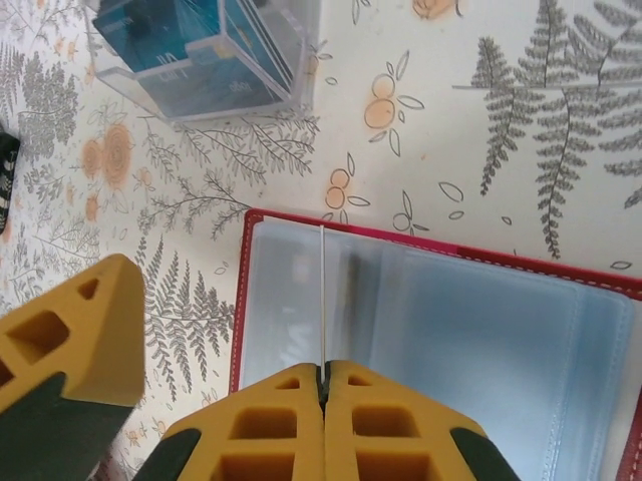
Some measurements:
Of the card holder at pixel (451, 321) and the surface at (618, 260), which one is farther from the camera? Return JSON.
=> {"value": "card holder at pixel (451, 321)"}
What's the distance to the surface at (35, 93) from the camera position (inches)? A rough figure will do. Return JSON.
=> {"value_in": 15}
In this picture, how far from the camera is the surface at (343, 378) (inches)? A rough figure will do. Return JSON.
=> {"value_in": 3}
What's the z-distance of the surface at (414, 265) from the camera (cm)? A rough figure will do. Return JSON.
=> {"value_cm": 13}
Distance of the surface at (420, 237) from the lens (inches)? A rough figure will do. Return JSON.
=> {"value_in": 5}
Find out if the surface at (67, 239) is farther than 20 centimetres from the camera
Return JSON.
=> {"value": true}
